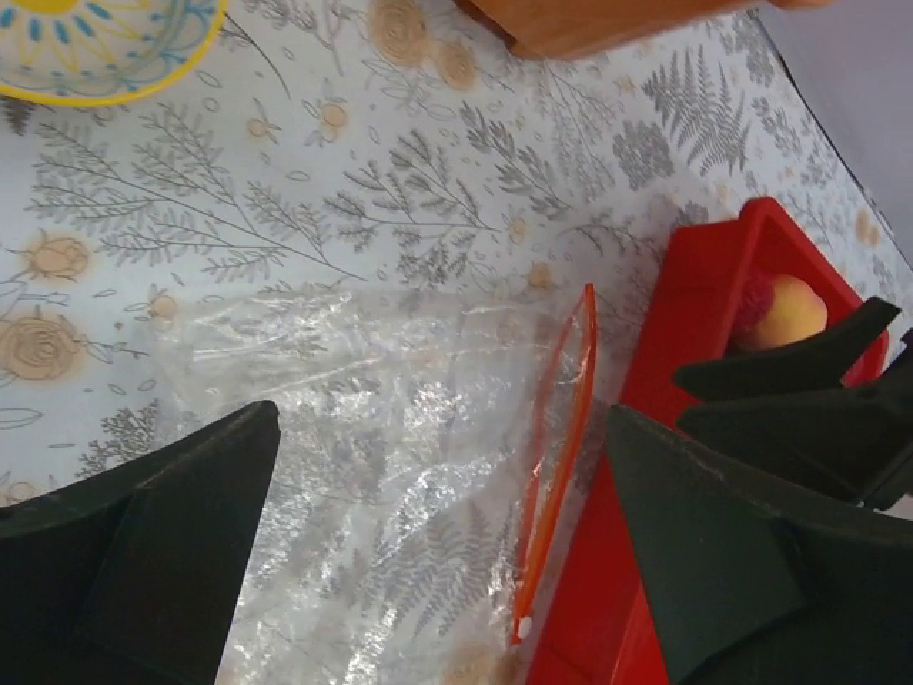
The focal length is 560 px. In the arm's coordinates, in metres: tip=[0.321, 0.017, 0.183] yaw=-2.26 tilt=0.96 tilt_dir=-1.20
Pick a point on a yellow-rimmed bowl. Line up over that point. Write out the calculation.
Yellow-rimmed bowl: pixel (100, 43)
Spot straight below the gripper: (253, 360)
Gap right in the image ≈ -0.065 m
Gap up in the image ≈ 0.132 m
Image right, in the arm's axes = (cos(yaw), sin(yaw)) = (cos(-2.26), sin(-2.26)) = (-0.636, -0.772)
Image up, in the arm's axes = (-sin(yaw), cos(yaw)) = (0.772, -0.636)
Move = gap right × image right + gap up × image up = -0.065 × (-0.636, -0.772) + 0.132 × (0.772, -0.636) = (0.143, -0.034) m
New position = tip + move = (0.321, 0.017) + (0.143, -0.034) = (0.464, -0.017) m
Distance to move = √(0.143² + (-0.034)²) = 0.147 m
Lined up to begin with (within 0.02 m)? 0.147 ≥ 0.02, so no
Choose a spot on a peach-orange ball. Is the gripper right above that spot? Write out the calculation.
Peach-orange ball: pixel (796, 310)
Spot straight below the gripper: (253, 360)
Gap right in the image ≈ 0.412 m
Gap up in the image ≈ 0.026 m
Image right, in the arm's axes = (cos(yaw), sin(yaw)) = (cos(-2.26), sin(-2.26)) = (-0.636, -0.772)
Image up, in the arm's axes = (-sin(yaw), cos(yaw)) = (0.772, -0.636)
Move = gap right × image right + gap up × image up = 0.412 × (-0.636, -0.772) + 0.026 × (0.772, -0.636) = (-0.242, -0.335) m
New position = tip + move = (0.321, 0.017) + (-0.242, -0.335) = (0.079, -0.318) m
Distance to move = √((-0.242)² + (-0.335)²) = 0.413 m
Lined up (within 0.02 m)? 0.413 ≥ 0.02, so no
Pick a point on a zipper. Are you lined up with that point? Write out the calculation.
Zipper: pixel (575, 437)
Spot straight below the gripper: (253, 360)
Gap right in the image ≈ 0.237 m
Gap up in the image ≈ -0.070 m
Image right, in the arm's axes = (cos(yaw), sin(yaw)) = (cos(-2.26), sin(-2.26)) = (-0.636, -0.772)
Image up, in the arm's axes = (-sin(yaw), cos(yaw)) = (0.772, -0.636)
Move = gap right × image right + gap up × image up = 0.237 × (-0.636, -0.772) + (-0.070) × (0.772, -0.636) = (-0.205, -0.138) m
New position = tip + move = (0.321, 0.017) + (-0.205, -0.138) = (0.116, -0.121) m
Distance to move = √((-0.205)² + (-0.138)²) = 0.247 m
Lined up (within 0.02 m)? 0.247 ≥ 0.02, so no
